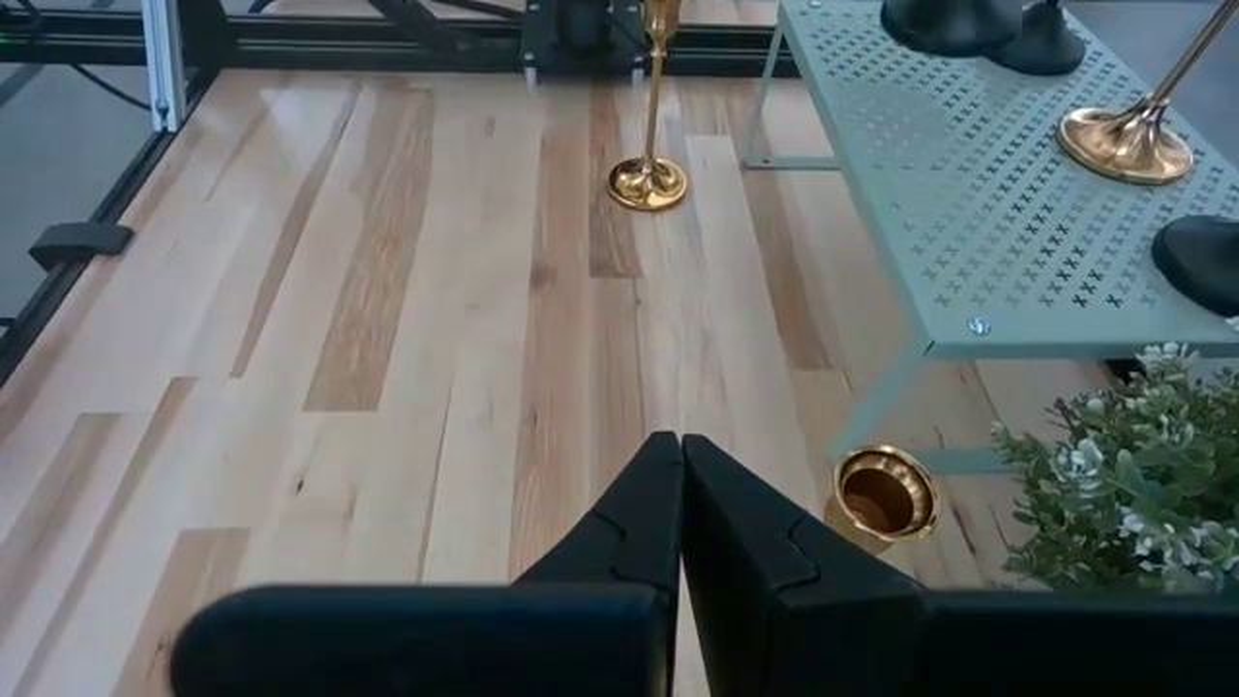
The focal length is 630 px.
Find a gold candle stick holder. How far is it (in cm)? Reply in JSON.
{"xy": [883, 504], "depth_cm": 20.0}
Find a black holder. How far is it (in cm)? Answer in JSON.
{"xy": [1197, 241], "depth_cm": 28.6}
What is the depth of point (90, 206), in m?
0.487
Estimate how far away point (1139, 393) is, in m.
0.251
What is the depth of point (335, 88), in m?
0.604
